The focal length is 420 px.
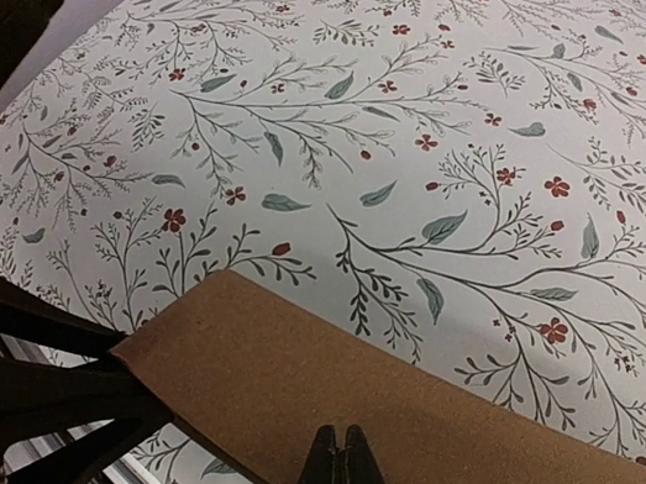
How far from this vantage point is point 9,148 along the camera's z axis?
35.8 centimetres

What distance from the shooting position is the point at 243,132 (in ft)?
0.990

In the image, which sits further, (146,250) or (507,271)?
(146,250)

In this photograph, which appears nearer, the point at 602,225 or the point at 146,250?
the point at 602,225

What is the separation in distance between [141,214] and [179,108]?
0.344 ft

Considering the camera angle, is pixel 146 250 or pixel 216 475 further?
pixel 146 250

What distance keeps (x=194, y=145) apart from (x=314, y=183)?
104 millimetres

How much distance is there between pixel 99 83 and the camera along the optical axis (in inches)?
14.77

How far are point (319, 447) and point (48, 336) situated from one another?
0.282 ft

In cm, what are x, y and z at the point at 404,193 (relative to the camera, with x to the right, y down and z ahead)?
(5.0, -3.0, 25.7)

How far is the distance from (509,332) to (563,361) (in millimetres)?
35

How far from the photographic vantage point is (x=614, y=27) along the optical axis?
309 millimetres

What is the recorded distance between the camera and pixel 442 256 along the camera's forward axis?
234 mm

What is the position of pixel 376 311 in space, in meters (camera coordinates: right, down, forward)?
(0.029, 0.038, 0.225)

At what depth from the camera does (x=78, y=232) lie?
284 mm

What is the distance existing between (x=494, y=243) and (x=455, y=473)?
0.169 metres

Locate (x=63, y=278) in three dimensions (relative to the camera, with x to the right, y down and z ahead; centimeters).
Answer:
(-18.9, 2.8, 26.7)

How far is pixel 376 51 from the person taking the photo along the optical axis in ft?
1.066

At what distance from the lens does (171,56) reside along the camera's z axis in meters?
0.371

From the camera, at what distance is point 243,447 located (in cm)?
9.8

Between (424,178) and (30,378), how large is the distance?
9.28 inches

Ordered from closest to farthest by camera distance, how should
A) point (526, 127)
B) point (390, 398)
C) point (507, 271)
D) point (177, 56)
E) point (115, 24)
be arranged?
point (390, 398) < point (507, 271) < point (526, 127) < point (177, 56) < point (115, 24)

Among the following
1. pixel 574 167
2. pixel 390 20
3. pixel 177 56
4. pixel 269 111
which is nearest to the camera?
pixel 574 167
